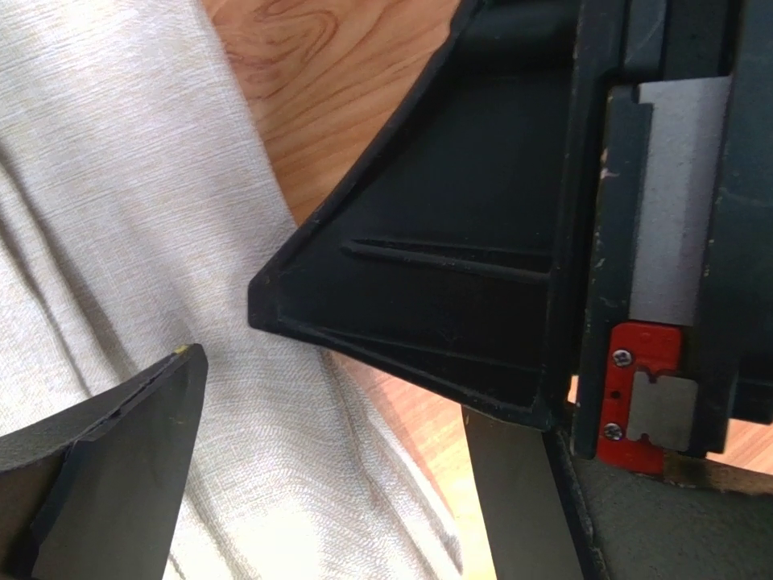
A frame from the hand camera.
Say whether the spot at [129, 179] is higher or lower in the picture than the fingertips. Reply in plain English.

In the picture, the spot at [129, 179] appears higher than the fingertips.

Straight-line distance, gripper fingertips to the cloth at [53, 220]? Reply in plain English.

Estimated at 0.087 m.

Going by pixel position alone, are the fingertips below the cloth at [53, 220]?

Yes.

